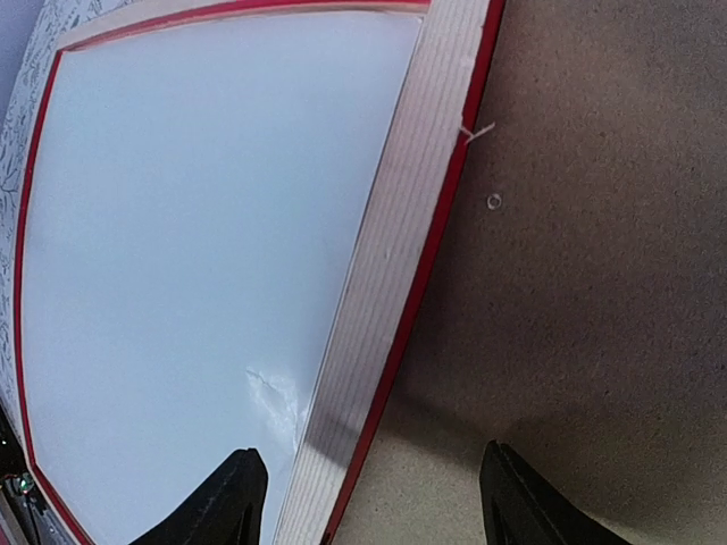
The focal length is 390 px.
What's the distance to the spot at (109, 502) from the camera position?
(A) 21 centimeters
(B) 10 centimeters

(A)

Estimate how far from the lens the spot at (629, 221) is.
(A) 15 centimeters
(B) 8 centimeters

(B)

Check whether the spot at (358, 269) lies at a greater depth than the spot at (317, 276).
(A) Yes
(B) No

(B)

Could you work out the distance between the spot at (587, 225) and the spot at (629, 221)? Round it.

1 centimeter

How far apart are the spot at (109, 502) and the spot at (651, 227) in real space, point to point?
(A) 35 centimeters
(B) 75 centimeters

(A)

